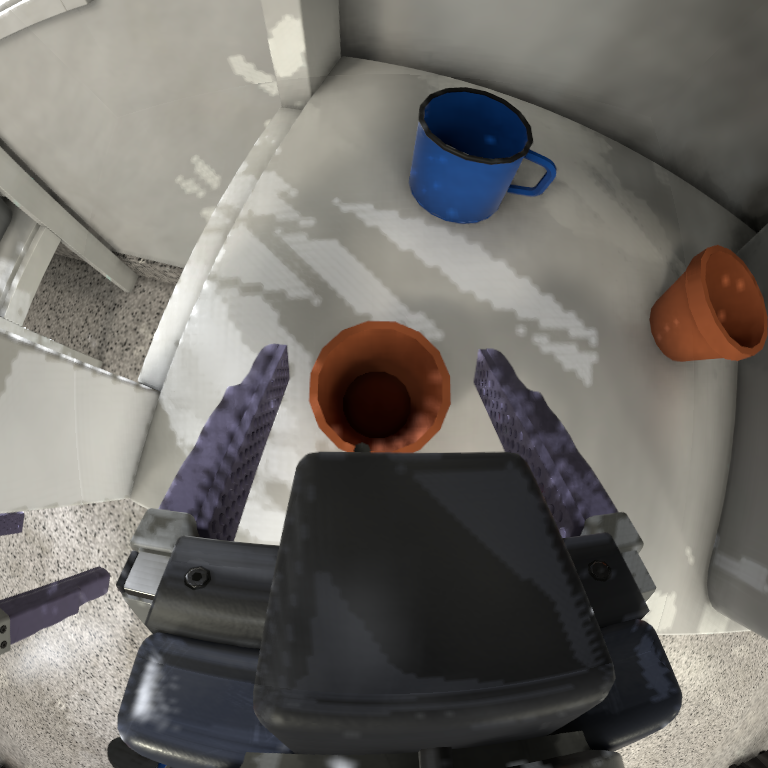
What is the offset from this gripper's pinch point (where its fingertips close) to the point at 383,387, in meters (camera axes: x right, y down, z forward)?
(0.000, 0.011, 0.089)

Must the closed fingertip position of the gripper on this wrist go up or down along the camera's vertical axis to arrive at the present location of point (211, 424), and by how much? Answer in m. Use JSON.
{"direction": "down", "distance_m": 0.021}

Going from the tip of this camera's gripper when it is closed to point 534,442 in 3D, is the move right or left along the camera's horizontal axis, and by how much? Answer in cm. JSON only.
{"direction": "right", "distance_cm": 4.4}

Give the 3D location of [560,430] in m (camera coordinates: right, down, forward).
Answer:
(0.054, 0.014, 0.111)

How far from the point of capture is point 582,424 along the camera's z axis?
0.265 m

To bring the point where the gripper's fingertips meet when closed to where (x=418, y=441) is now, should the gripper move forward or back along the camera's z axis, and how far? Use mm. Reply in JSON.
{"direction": "forward", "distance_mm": 23}

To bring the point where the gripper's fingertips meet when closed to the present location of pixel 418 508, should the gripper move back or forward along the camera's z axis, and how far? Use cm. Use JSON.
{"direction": "back", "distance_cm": 12.7}

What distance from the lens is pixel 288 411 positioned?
0.845ft

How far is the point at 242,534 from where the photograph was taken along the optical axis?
0.241 metres

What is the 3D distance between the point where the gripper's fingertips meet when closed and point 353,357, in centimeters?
6.1

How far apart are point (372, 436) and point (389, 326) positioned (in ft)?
0.266

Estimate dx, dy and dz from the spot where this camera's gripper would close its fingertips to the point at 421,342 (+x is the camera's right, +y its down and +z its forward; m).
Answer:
(0.020, -0.012, 0.032)

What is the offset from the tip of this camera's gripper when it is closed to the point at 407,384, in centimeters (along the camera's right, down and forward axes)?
(1.5, 0.9, 8.5)

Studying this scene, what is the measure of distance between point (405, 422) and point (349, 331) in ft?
0.265

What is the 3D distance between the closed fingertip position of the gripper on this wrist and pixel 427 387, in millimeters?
60

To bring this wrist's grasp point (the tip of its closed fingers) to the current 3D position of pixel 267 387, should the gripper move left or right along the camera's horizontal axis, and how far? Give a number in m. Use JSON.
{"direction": "left", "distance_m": 0.039}

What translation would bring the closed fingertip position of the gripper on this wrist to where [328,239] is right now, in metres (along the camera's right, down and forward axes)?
(-0.041, -0.100, 0.113)

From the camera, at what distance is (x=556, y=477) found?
94 mm

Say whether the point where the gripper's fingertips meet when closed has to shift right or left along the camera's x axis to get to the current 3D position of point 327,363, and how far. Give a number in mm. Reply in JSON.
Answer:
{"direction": "left", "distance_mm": 29}

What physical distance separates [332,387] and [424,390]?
0.174ft
